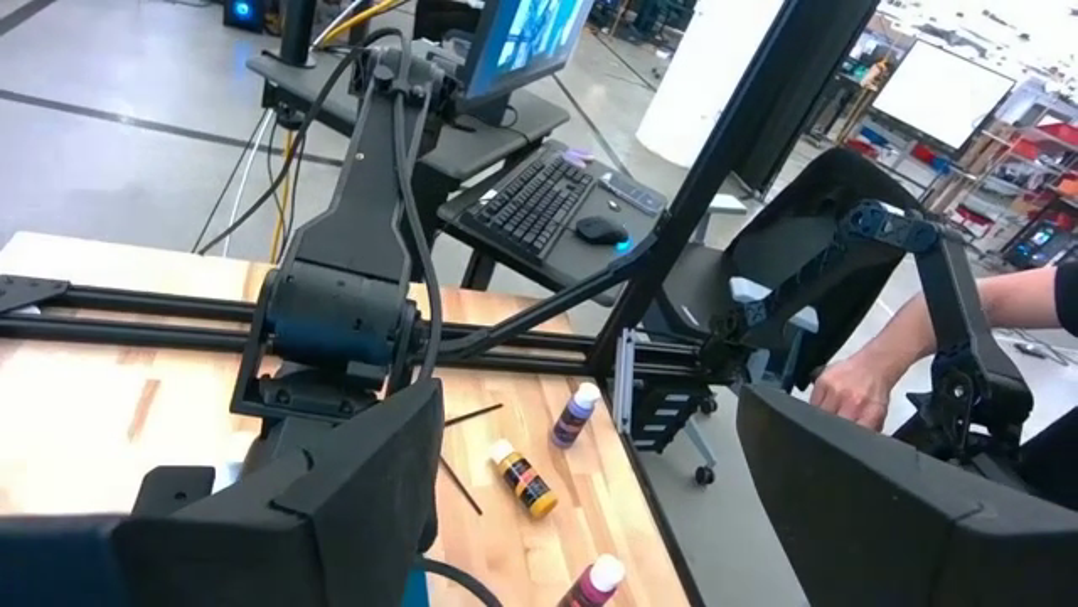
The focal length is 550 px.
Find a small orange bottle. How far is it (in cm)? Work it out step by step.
Pixel: (533, 491)
Edges: (493, 444), (548, 510)
Span in pixels = sqrt((548 - 493)**2 + (510 - 444)**2) = 86 px
Physical span ~ 10.2 cm
Distance from the camera = focal length * physical span / span in pixels = 550 * 10.2 / 86 = 65.2 cm
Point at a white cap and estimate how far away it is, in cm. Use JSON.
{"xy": [608, 570], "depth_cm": 50.4}
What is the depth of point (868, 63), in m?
4.304
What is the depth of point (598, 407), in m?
0.813
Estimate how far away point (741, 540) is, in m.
1.834
